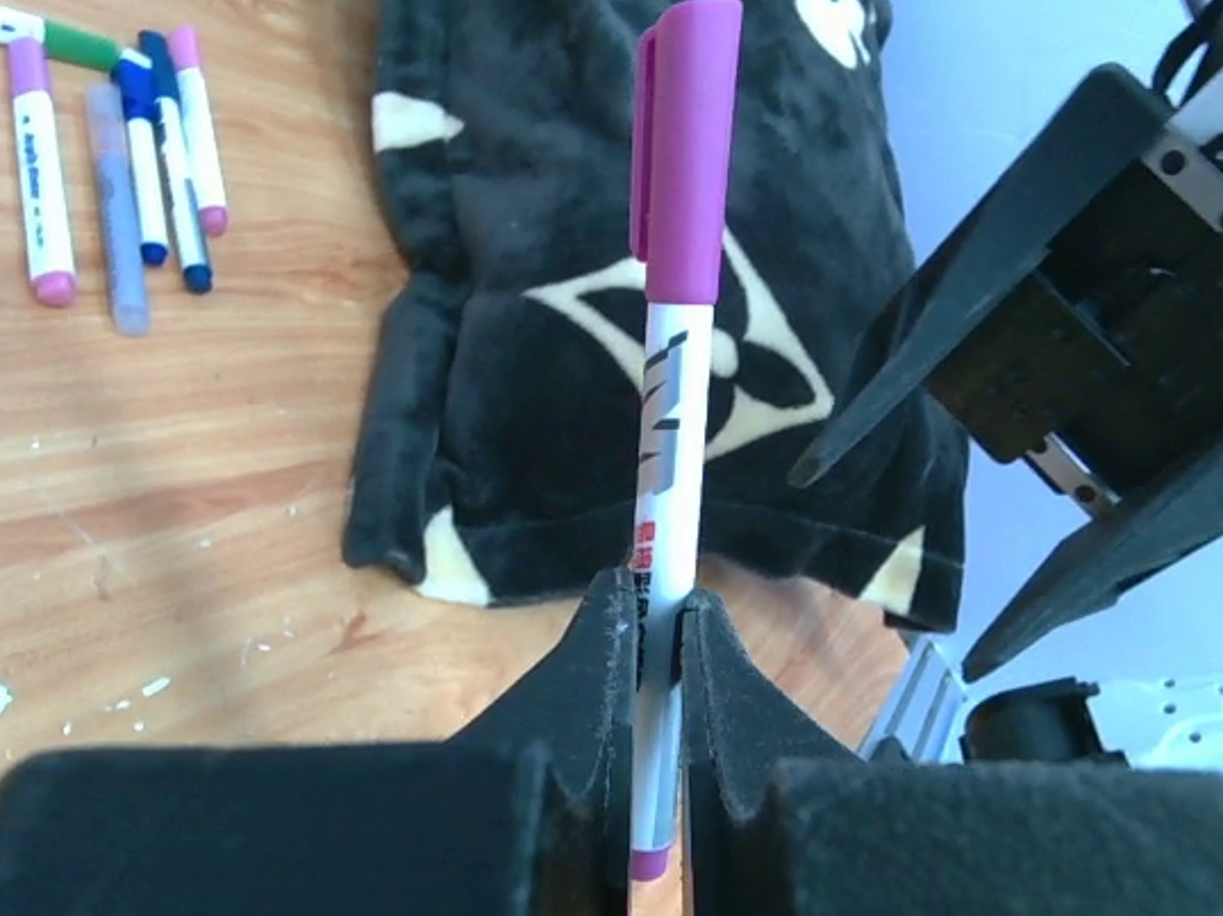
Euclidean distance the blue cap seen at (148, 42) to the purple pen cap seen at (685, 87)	15 in
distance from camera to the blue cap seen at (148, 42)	15 in
